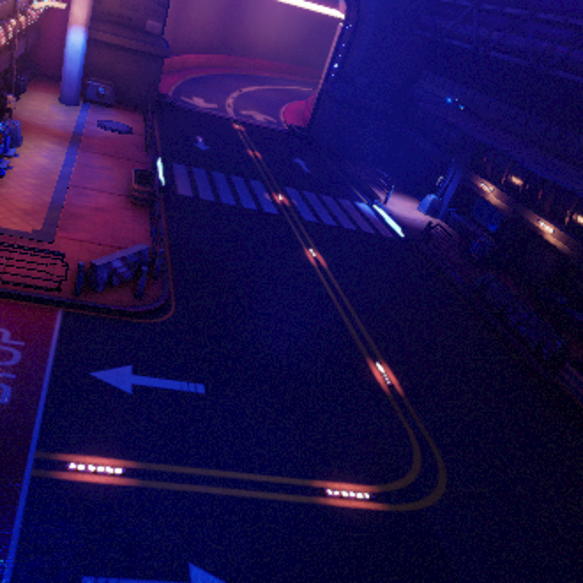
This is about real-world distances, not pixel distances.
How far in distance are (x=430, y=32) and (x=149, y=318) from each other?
31478 mm

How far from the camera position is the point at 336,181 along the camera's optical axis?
1437 inches

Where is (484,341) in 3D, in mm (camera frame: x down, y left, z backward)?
(1944, -6875, -22468)

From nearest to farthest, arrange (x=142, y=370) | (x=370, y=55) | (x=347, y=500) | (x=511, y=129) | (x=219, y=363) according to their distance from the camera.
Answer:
(x=347, y=500), (x=142, y=370), (x=219, y=363), (x=511, y=129), (x=370, y=55)

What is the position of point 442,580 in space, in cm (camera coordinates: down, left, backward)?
(579, -290, -1168)

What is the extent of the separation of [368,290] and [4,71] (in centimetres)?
2074

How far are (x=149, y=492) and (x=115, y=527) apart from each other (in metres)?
1.11

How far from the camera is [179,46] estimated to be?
5535 centimetres

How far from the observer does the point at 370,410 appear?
15982 millimetres

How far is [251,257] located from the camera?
22.4 metres

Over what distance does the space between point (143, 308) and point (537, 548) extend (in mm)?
11432

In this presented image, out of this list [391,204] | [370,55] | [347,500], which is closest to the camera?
[347,500]

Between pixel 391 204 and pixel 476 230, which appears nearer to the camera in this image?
pixel 476 230

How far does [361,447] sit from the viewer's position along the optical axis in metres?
14.4

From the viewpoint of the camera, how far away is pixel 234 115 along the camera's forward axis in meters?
44.8

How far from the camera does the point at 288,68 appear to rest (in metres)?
75.3

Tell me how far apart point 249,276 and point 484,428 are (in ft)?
29.7

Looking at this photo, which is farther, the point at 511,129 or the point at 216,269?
the point at 511,129

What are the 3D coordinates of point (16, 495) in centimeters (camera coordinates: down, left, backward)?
(379, 510, -956)

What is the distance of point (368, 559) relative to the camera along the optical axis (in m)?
11.4

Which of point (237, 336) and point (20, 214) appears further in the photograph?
point (20, 214)

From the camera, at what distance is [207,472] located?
38.8 ft

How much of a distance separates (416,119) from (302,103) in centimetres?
2112
